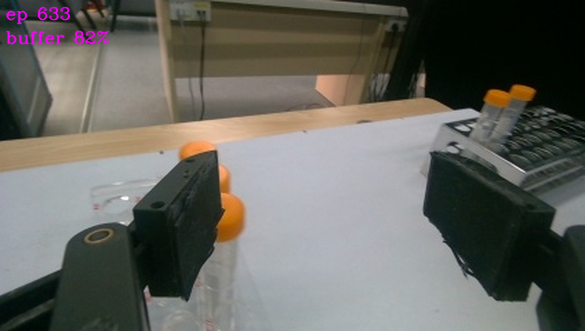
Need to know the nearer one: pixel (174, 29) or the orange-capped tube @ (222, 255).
the orange-capped tube @ (222, 255)
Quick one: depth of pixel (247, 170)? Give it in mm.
approx. 356 mm
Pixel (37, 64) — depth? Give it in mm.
approx. 1500 mm
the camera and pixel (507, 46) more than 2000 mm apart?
no
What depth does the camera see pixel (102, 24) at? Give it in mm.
approx. 3300 mm
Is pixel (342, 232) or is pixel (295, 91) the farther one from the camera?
pixel (295, 91)
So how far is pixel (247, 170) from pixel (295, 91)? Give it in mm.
approx. 2110 mm
